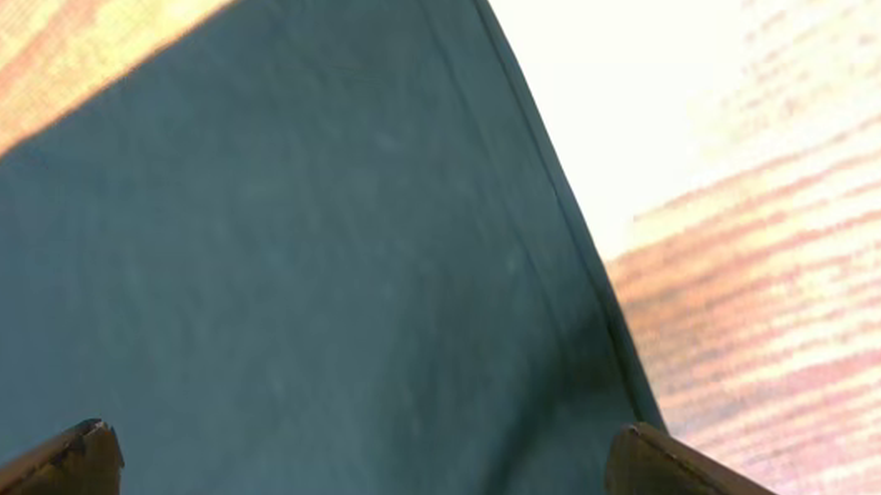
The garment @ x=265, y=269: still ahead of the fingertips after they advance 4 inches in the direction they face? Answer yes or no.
yes
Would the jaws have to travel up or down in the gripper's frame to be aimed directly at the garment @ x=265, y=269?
down
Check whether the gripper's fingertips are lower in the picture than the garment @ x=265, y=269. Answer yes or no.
yes
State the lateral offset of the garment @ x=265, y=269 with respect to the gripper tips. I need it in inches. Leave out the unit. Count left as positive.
+1.7
